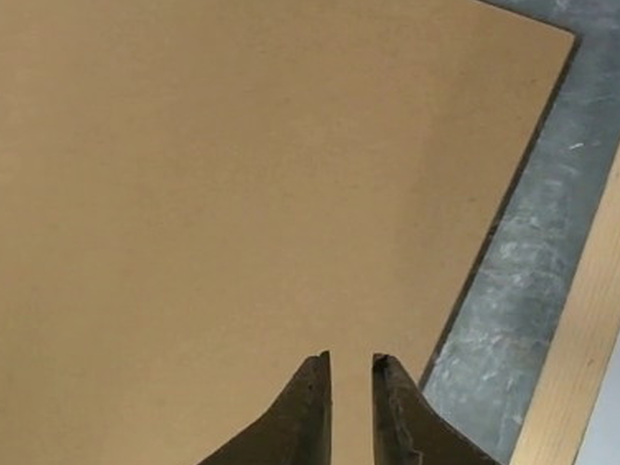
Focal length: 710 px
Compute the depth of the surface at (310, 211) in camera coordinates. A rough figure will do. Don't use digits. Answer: two hundred thirty millimetres
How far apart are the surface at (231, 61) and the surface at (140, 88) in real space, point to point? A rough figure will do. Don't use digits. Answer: forty-two millimetres
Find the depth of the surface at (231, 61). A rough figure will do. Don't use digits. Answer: two hundred forty-five millimetres
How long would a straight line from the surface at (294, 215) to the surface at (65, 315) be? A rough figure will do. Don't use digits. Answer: one hundred nineteen millimetres
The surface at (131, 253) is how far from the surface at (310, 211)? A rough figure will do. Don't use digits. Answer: eighty-one millimetres
